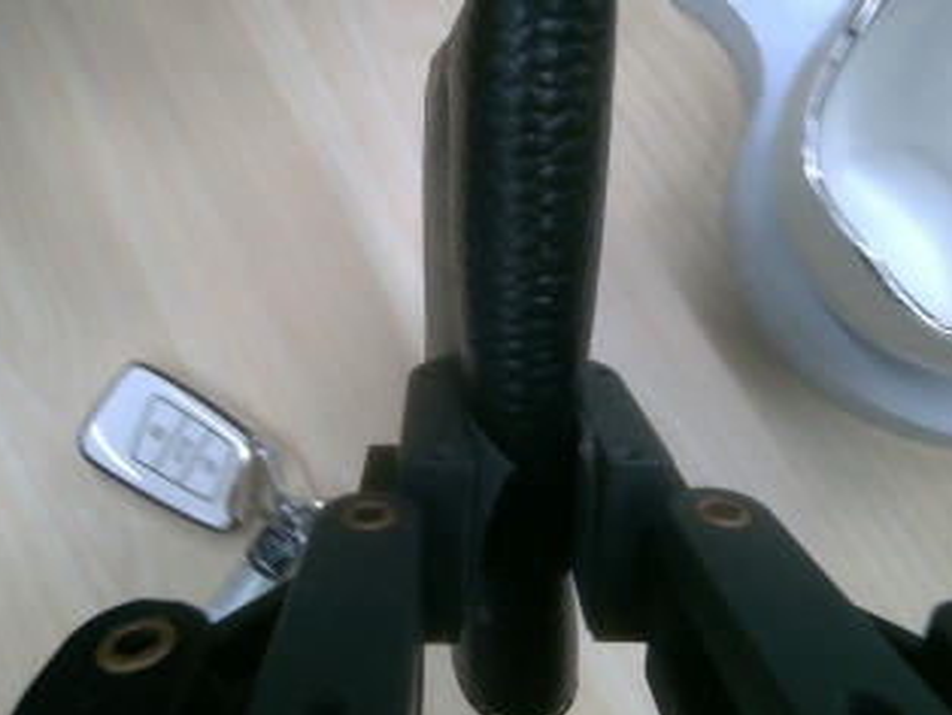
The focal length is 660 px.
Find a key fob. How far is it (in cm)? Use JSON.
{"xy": [162, 440], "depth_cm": 22.3}
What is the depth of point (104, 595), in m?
0.227
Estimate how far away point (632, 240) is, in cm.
25.6
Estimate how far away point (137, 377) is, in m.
0.231
